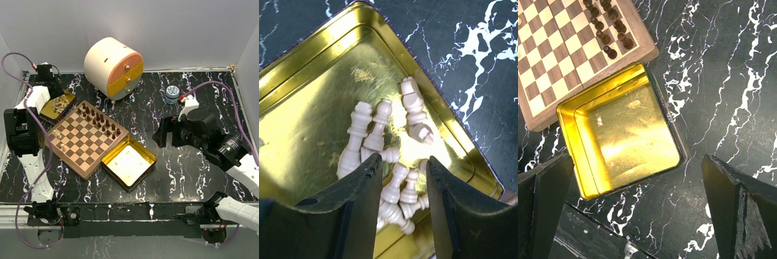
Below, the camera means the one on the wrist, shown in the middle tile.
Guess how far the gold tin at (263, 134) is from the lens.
18.7cm

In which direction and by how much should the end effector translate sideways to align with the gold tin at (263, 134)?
11.4cm to the left

